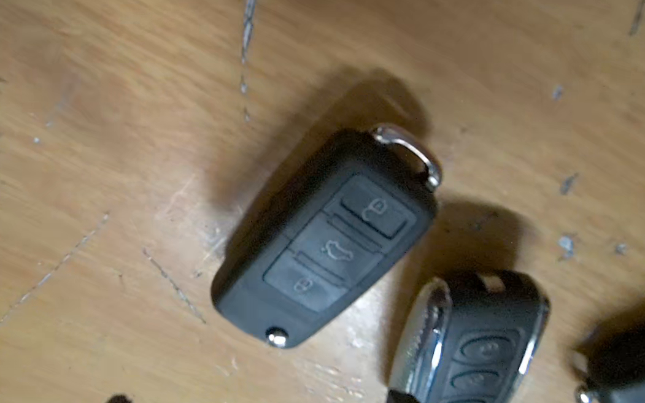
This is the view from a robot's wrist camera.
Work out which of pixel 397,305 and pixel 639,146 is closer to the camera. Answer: Pixel 639,146 is closer.
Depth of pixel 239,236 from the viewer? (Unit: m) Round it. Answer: Its depth is about 0.12 m.
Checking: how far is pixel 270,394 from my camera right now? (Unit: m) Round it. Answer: About 0.16 m.
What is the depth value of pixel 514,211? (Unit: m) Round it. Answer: Around 0.12 m.
